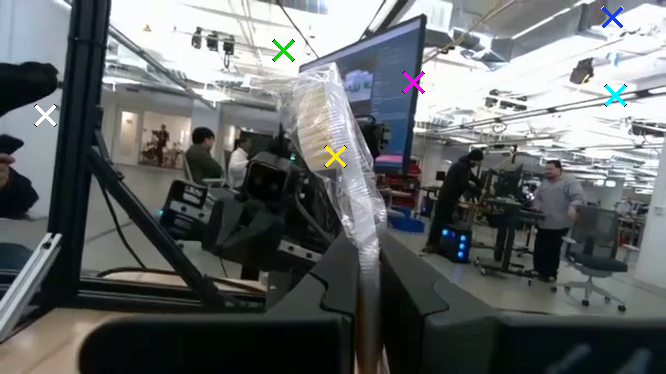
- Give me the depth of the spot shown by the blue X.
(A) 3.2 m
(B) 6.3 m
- A
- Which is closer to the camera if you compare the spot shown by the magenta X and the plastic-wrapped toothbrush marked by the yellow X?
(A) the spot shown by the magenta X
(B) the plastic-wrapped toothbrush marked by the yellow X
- B
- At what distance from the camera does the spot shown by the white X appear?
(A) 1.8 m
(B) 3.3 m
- B
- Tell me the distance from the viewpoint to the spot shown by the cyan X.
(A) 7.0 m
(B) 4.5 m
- B
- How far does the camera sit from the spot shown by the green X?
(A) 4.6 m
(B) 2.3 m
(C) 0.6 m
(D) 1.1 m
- A
